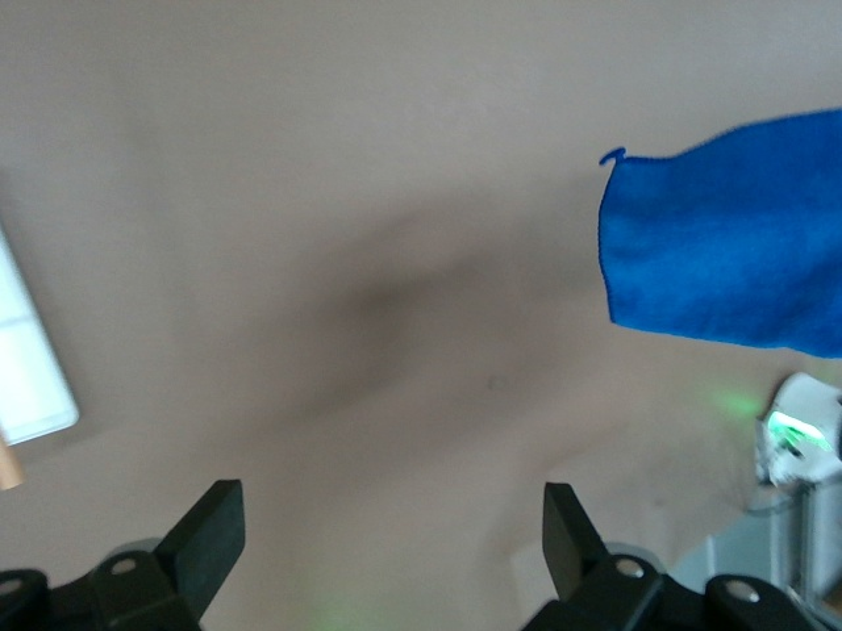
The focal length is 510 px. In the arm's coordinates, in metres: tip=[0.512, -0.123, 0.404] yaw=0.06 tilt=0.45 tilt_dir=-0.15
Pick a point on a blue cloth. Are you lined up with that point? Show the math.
Blue cloth: at (720, 235)
Going straight down, the gripper lands at: (247, 321)
Gap right in the picture ≈ 0.228 m
Gap up in the picture ≈ 0.084 m
Picture right, in the arm's axes = (cos(yaw), sin(yaw)) = (cos(0.06), sin(0.06)) = (0.998, 0.060)
Picture up, in the arm's axes = (-sin(yaw), cos(yaw)) = (-0.060, 0.998)
Move = gap right × picture right + gap up × picture up = 0.228 × (0.998, 0.060) + 0.084 × (-0.060, 0.998) = (0.223, 0.098) m
Target = tip + move = (0.512, -0.123) + (0.223, 0.098) = (0.735, -0.025) m
Distance to move = √(0.223² + 0.098²) = 0.244 m
Lined up (within 0.02 m)? 0.244 ≥ 0.02, so no
